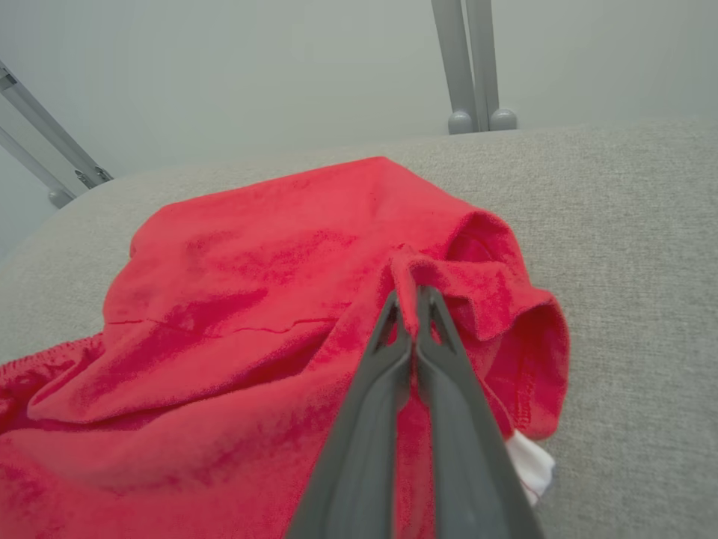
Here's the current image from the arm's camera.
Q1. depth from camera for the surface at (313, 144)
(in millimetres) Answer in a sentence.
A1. The distance from the camera to the surface at (313, 144) is 748 millimetres.

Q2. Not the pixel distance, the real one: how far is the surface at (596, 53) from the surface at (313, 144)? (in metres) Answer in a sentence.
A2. Going straight from the surface at (596, 53) to the surface at (313, 144) covers 0.503 metres.

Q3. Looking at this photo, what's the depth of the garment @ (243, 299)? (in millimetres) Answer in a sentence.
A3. The camera is separated from the garment @ (243, 299) by 189 millimetres.

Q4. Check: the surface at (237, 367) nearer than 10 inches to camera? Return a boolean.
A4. true

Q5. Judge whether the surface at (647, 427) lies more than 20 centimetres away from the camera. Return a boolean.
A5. false

